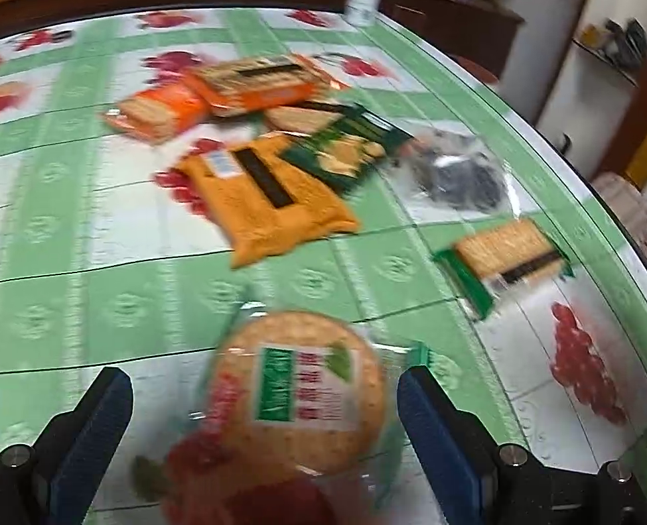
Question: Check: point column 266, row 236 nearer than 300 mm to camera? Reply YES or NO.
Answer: YES

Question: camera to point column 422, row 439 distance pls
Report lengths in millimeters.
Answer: 96

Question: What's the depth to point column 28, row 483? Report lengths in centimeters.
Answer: 5.5

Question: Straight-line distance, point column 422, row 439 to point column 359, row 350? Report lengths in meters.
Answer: 0.081

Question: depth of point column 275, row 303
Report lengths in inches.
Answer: 8.0

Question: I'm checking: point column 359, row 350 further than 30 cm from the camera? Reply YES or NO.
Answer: NO

